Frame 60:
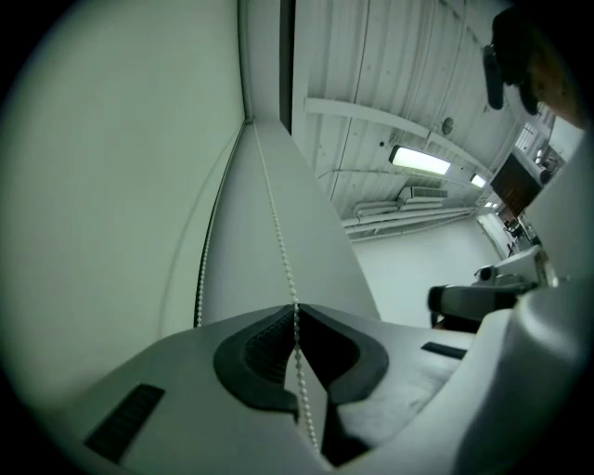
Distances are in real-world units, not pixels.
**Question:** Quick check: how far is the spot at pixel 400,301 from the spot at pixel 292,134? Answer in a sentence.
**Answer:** The distance is about 2.57 meters.

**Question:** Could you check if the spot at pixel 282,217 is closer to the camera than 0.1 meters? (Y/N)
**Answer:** N.

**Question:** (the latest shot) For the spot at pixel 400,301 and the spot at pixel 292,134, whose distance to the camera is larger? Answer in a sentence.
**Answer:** The spot at pixel 400,301 is deeper.

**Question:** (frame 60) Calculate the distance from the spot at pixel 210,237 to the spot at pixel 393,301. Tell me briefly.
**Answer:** ~2.46 meters

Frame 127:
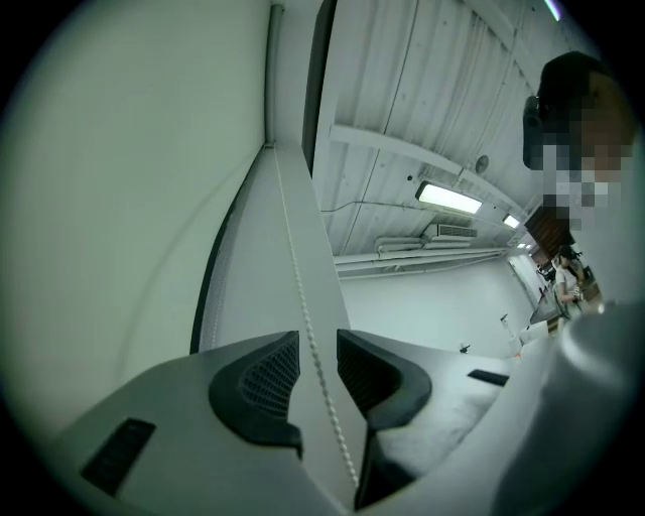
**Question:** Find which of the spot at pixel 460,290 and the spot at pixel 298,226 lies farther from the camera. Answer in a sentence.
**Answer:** The spot at pixel 460,290, it's more distant.

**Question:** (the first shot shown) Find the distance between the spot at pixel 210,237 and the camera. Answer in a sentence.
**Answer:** I'd say 0.21 meters.

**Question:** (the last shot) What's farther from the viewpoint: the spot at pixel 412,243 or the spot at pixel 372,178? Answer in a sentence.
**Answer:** My answer is the spot at pixel 412,243.

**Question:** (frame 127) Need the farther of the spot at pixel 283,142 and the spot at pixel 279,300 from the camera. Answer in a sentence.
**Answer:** That would be the spot at pixel 283,142.

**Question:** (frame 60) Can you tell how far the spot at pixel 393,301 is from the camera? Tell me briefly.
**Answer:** 1.78 meters, roughly.

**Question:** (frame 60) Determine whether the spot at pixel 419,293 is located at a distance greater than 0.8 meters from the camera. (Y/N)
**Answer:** Y.

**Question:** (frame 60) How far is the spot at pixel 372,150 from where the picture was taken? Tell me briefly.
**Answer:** About 1.42 meters from the camera.

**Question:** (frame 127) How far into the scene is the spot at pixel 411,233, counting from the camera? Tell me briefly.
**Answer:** About 2.26 meters.

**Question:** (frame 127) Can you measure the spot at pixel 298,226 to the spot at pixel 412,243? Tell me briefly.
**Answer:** Looks like 2.40 meters.

